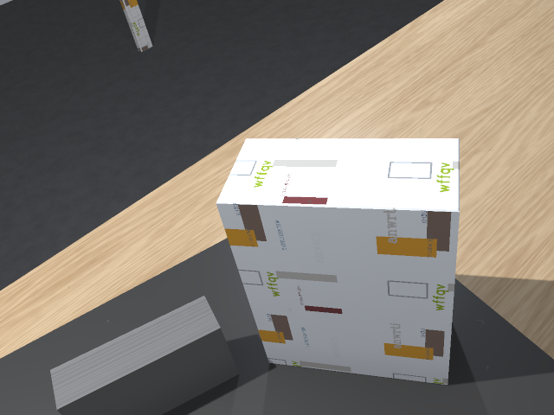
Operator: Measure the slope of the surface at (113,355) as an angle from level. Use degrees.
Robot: 0 deg
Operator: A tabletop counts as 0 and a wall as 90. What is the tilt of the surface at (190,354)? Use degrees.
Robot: 90 deg
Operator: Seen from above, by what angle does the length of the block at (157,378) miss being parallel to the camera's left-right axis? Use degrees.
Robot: 26 deg
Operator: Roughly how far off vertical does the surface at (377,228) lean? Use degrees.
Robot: 0 deg
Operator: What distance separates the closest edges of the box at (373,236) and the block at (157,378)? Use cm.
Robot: 2.5 centimetres
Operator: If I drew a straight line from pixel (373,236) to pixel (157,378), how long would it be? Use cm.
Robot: 19.7 centimetres
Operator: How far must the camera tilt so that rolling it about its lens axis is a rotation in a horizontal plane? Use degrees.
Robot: 49 deg
